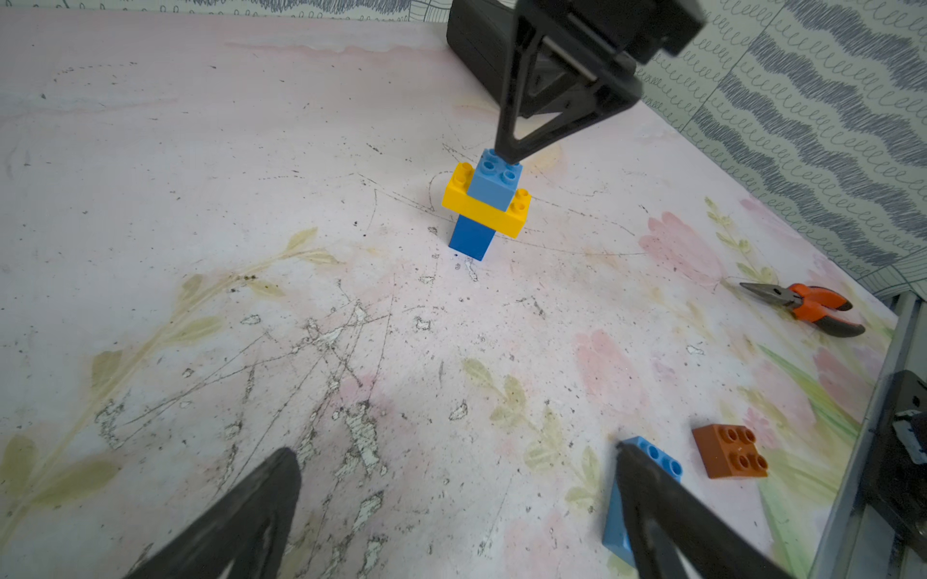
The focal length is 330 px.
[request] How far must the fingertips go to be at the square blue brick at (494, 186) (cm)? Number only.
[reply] 17.6
